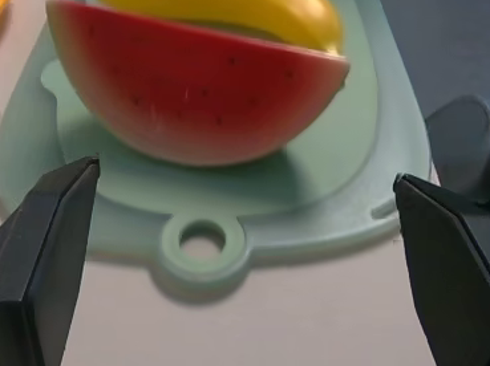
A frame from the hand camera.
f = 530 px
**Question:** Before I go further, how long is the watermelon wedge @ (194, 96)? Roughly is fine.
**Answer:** 0.11 m

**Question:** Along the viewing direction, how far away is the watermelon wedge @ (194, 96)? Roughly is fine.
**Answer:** 0.21 m

